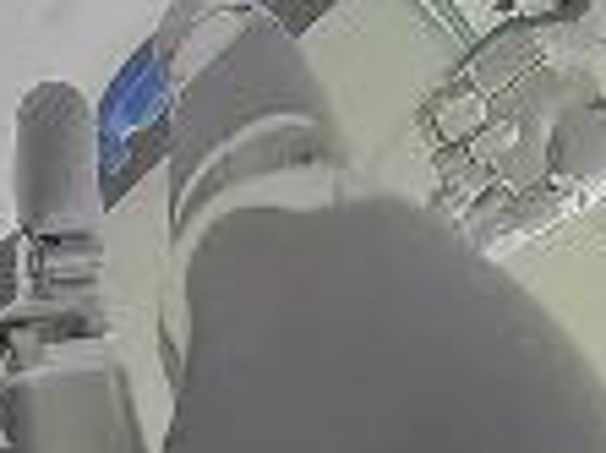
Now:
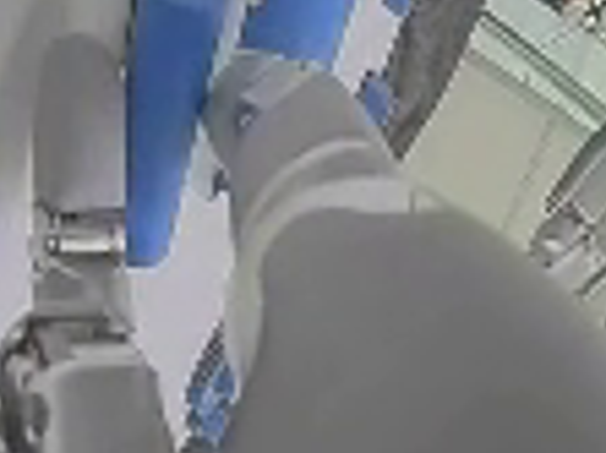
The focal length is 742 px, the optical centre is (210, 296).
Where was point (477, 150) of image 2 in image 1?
[387, 61]
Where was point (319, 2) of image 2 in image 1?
out of view
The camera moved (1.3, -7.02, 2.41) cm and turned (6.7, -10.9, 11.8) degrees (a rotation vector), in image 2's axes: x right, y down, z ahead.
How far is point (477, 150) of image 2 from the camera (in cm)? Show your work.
Same point in image 1: (387, 61)
Lens distortion: too large to triangulate
Depth by eye ≈ 119.8 cm
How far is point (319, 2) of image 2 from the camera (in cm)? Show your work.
Same point in image 1: out of view, so can't triangulate
Depth by eye ≈ 14.5 cm
